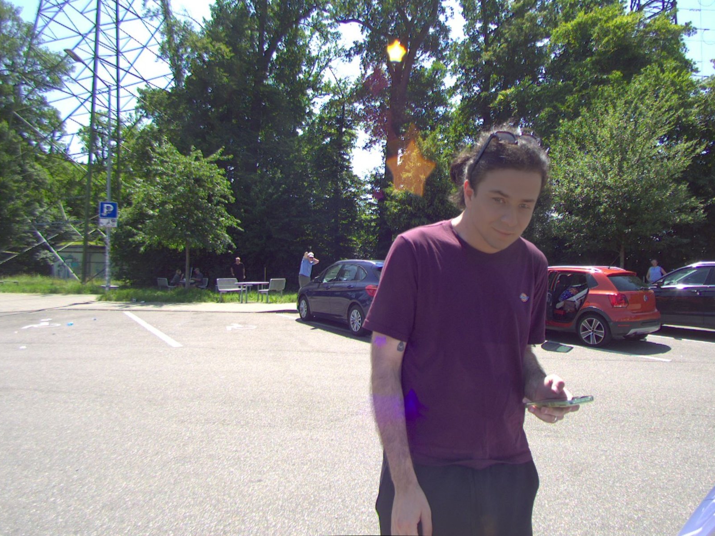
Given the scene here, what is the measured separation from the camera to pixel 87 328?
10.1 meters

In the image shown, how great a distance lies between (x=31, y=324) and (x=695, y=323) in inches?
595

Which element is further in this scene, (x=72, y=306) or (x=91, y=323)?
(x=72, y=306)

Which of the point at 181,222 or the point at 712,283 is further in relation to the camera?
the point at 181,222

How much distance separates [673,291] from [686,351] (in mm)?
2546

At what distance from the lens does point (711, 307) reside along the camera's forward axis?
29.0 feet

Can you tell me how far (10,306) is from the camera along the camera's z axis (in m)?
14.9

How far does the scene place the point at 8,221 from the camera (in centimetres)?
2841

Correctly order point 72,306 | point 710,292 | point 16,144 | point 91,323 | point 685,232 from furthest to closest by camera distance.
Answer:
point 16,144 → point 685,232 → point 72,306 → point 91,323 → point 710,292

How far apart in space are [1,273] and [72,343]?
47.6 meters

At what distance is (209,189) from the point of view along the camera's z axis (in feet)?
62.9

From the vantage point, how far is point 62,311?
13.7 meters

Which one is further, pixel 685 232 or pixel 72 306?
pixel 685 232

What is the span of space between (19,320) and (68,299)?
608 centimetres

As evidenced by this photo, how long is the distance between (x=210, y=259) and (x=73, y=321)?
1918cm

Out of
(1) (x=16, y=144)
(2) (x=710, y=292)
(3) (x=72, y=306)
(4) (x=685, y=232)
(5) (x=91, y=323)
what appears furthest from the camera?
(1) (x=16, y=144)

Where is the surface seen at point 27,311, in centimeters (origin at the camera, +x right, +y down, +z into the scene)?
(-981, 125, 1366)

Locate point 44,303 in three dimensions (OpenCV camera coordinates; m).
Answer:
(-10.84, 1.17, 15.90)

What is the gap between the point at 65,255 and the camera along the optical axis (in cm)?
3908

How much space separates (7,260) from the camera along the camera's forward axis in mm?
40646

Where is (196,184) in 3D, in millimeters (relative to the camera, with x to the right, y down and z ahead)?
(-6819, -3449, 19177)

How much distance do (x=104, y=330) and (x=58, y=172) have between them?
55035 mm

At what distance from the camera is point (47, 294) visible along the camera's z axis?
20009 mm
